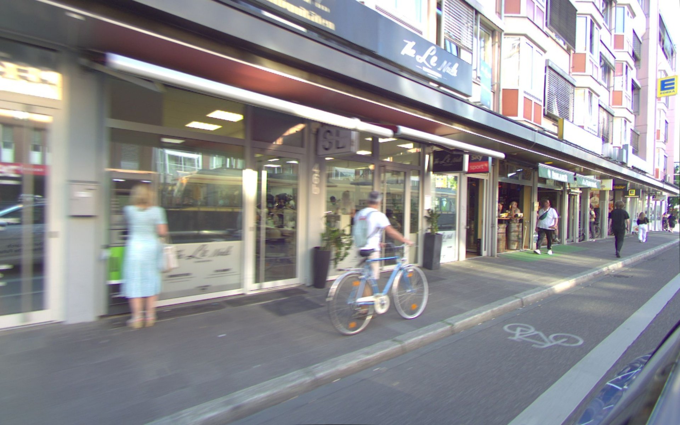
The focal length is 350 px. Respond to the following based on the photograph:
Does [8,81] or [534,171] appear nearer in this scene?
[8,81]

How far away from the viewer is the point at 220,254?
5.16 meters

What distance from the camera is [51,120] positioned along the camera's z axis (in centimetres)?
375

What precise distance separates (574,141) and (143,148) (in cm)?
1256

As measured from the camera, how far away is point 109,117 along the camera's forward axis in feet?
16.1

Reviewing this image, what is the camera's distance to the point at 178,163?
476cm

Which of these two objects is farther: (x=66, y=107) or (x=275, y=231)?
(x=275, y=231)

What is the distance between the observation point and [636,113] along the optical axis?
75.1 feet

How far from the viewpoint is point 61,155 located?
395 cm

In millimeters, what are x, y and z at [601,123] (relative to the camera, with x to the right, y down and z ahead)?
(12801, -3957, 16916)

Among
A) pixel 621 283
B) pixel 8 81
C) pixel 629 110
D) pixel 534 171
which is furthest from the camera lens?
pixel 629 110

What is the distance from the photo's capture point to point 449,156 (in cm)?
781

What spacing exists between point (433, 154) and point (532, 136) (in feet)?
10.6

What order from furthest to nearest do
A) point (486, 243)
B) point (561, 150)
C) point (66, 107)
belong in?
1. point (561, 150)
2. point (486, 243)
3. point (66, 107)

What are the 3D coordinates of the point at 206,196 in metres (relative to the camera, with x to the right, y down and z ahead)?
(-1.83, -0.17, 4.99)

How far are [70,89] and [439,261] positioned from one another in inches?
285

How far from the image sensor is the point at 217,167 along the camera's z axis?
511 cm

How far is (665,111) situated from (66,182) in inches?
1520

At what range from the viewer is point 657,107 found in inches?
951

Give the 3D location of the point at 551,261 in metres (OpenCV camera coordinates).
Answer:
(5.93, 1.41, 9.67)

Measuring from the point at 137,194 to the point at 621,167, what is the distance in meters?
19.3

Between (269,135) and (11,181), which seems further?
(269,135)

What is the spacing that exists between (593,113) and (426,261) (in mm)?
12873
